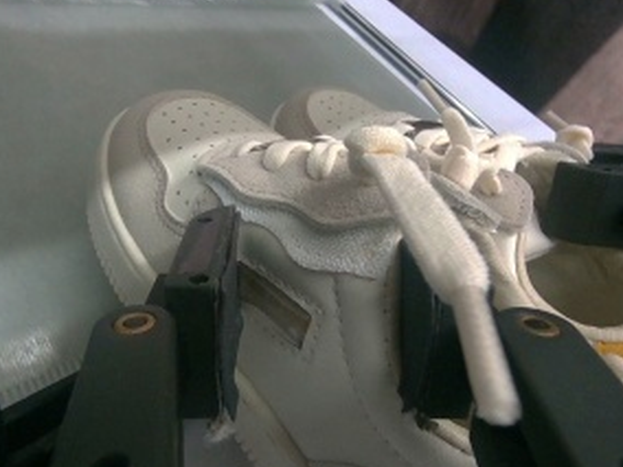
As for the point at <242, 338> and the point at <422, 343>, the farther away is the point at <242, 338>.
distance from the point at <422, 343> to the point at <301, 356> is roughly 27 mm
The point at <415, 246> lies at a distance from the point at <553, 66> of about 1276 mm.
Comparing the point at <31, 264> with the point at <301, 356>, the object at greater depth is the point at <31, 264>.
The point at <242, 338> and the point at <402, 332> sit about 37 mm from each other.
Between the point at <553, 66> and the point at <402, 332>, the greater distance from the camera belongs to the point at <553, 66>.
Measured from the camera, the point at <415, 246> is 79 mm away.
